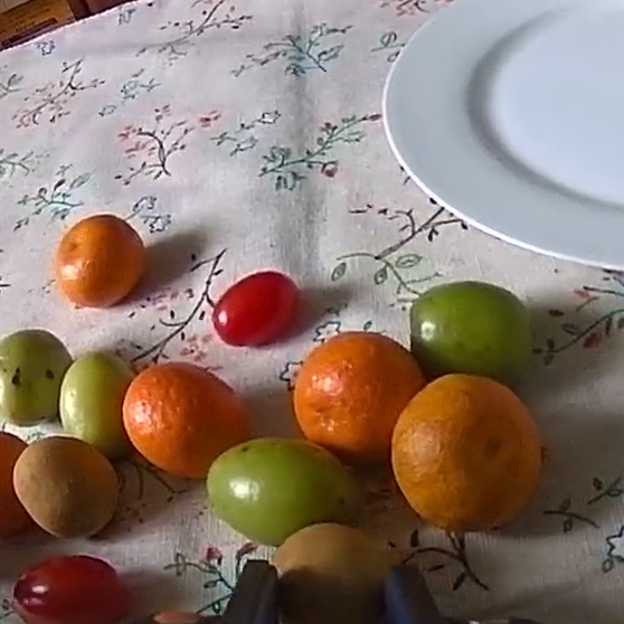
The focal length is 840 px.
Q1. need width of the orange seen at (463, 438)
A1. 0.033m

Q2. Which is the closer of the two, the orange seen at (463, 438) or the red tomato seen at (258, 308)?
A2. The nearer one is the orange.

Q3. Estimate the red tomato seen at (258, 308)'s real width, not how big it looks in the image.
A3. It's about 0.025m across.

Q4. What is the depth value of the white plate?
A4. I'd estimate 0.272m.

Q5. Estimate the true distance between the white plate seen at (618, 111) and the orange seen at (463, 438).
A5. Around 0.164m.

